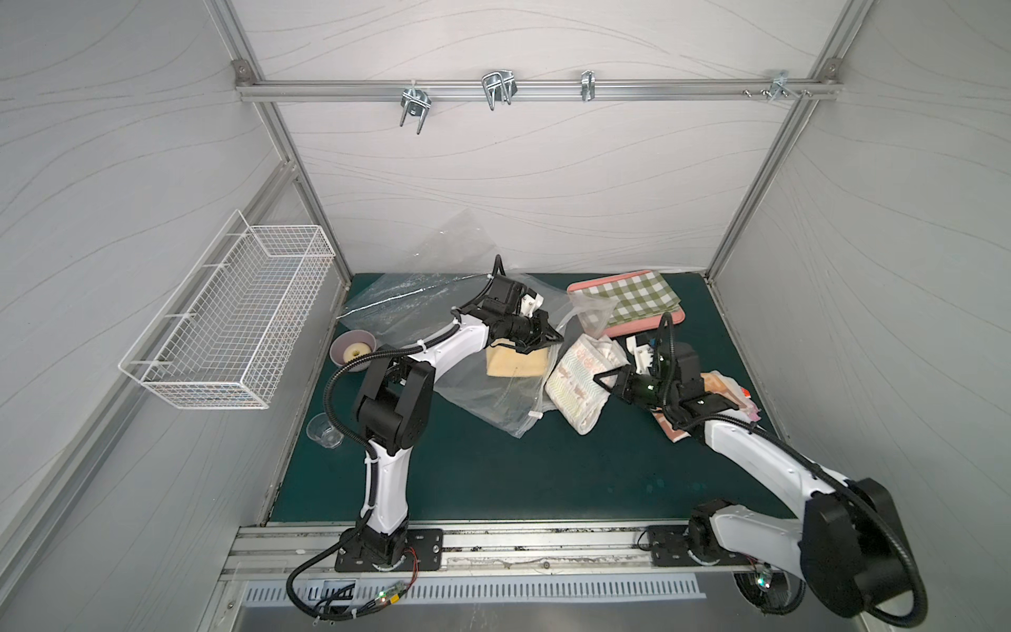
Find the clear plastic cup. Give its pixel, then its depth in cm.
(319, 429), 88.1 cm
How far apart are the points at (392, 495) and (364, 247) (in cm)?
80.1
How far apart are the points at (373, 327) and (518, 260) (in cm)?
48.1
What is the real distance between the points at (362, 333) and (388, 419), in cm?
55.3
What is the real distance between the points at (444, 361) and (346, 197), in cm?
69.5
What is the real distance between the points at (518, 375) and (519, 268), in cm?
44.4
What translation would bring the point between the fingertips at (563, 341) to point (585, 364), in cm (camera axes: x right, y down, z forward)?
4.8, 5.2, -2.1
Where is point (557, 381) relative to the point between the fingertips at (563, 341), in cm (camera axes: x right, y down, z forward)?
-1.2, 9.8, 1.7
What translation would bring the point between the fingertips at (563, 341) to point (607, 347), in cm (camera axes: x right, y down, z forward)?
9.3, 1.2, -3.7
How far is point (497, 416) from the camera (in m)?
0.867
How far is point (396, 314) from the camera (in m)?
1.151
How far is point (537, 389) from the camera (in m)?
0.864
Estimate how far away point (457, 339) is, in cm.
63.3
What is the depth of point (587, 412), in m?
0.816
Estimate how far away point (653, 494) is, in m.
0.829
